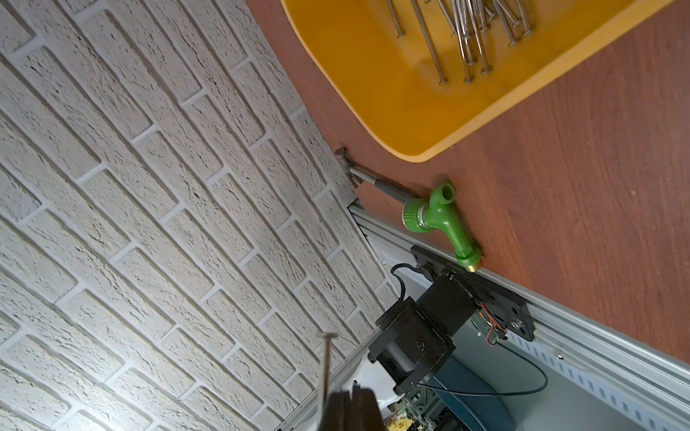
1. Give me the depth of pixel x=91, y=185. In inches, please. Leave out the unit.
21.3
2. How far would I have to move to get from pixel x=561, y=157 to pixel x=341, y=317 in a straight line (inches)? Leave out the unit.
24.9
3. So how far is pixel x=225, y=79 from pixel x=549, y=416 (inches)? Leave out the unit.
29.0
